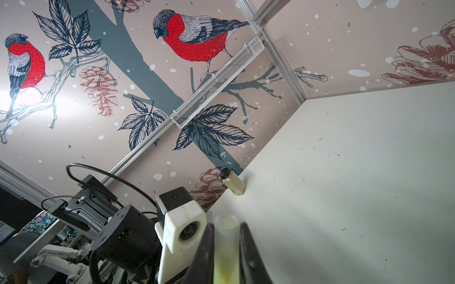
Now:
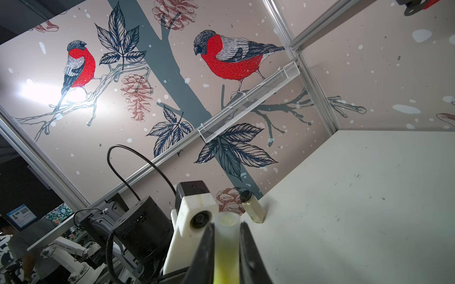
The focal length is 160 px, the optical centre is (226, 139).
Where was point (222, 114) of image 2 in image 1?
[193, 98]
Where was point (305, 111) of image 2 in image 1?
[275, 85]
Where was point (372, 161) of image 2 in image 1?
[332, 124]
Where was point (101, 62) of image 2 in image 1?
[50, 57]
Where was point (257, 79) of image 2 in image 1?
[224, 58]
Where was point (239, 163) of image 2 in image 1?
[218, 144]
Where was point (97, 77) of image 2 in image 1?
[50, 73]
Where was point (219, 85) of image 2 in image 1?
[187, 69]
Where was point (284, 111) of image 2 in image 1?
[255, 88]
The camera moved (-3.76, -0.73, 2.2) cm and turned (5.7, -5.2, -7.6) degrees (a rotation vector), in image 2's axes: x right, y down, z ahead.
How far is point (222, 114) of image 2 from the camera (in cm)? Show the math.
Match in image 1: (193, 98)
Lens distortion: small
Without the rotation = (193, 98) rotated by (-5.7, 5.2, 7.6) degrees = (213, 112)
Shift in x = 213 - 222 = -9 px, too small to triangulate
Depth ~ 62.0 cm
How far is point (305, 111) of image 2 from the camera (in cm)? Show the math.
Match in image 1: (275, 85)
Lens distortion: small
Without the rotation = (275, 85) rotated by (-5.7, 5.2, 7.6) degrees = (296, 109)
Shift in x = 296 - 305 = -9 px, too small to triangulate
Depth ~ 76.1 cm
